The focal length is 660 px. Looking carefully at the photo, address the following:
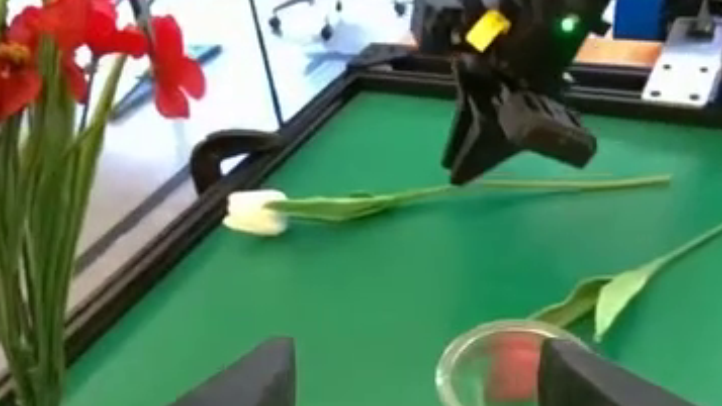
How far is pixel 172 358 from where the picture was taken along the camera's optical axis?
16.57 inches

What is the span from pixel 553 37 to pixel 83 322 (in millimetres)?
358

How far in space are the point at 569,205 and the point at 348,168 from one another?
0.631 ft

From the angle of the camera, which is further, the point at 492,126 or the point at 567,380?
the point at 492,126

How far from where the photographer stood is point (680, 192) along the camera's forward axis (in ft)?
1.62

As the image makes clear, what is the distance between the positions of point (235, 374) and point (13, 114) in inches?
6.35

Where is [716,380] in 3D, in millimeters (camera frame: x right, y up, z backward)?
(194, -97, -349)

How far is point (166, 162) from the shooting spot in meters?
2.61

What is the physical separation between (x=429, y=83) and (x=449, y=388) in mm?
522

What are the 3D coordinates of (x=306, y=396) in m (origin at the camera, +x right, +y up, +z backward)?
(-0.032, -0.115, -0.380)

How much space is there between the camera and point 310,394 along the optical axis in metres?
0.38

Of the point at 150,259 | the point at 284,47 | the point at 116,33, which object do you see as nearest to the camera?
the point at 116,33

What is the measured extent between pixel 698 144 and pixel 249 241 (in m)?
0.38

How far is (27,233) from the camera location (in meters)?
0.23

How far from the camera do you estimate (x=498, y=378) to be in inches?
7.83

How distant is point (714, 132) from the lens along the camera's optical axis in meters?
0.56

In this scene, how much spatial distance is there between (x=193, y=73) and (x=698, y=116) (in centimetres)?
47.2

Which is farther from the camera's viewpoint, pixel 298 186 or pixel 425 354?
pixel 298 186

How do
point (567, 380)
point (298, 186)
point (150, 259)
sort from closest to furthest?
point (567, 380)
point (150, 259)
point (298, 186)

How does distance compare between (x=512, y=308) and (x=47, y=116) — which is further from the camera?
(x=512, y=308)

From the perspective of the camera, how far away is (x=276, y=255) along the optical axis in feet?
1.63

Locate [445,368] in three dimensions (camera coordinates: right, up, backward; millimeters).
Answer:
(25, -50, -192)

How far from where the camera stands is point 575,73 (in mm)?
655
